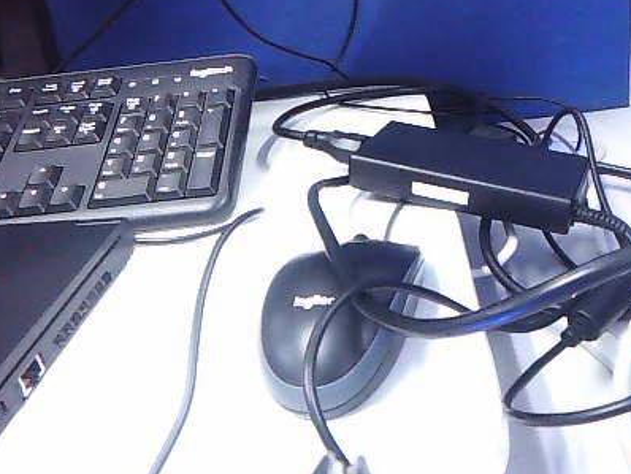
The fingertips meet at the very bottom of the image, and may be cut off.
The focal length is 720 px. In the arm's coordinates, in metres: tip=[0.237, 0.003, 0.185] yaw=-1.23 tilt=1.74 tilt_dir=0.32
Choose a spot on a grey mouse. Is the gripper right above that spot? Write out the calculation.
Grey mouse: pixel (355, 352)
Where the gripper would land: below the image
Offset right in the image ~ -0.023 m
Offset up in the image ~ 0.146 m
Image right, in the arm's axes = (cos(yaw), sin(yaw)) = (cos(-1.23), sin(-1.23)) = (0.334, -0.942)
Image up, in the arm's axes = (-sin(yaw), cos(yaw)) = (0.942, 0.334)
Move = offset right * image right + offset up * image up = -0.023 * (0.334, -0.942) + 0.146 * (0.942, 0.334) = (0.130, 0.070) m
Target = tip + move = (0.237, 0.003) + (0.130, 0.070) = (0.367, 0.073) m
Distance to move = sqrt(0.130**2 + 0.070**2) = 0.148 m
Lined up (within 0.02 m)? 0.148 >= 0.02, so no
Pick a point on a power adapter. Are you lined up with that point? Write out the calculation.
Power adapter: pixel (470, 172)
Where the gripper would land: below the image
Offset right in the image ~ 0.028 m
Offset up in the image ~ 0.297 m
Image right, in the arm's axes = (cos(yaw), sin(yaw)) = (cos(-1.23), sin(-1.23)) = (0.334, -0.942)
Image up, in the arm's axes = (-sin(yaw), cos(yaw)) = (0.942, 0.334)
Move = offset right * image right + offset up * image up = 0.028 * (0.334, -0.942) + 0.297 * (0.942, 0.334) = (0.289, 0.073) m
Target = tip + move = (0.237, 0.003) + (0.289, 0.073) = (0.526, 0.076) m
Distance to move = sqrt(0.289**2 + 0.073**2) = 0.298 m
Lined up (within 0.02 m)? 0.298 >= 0.02, so no
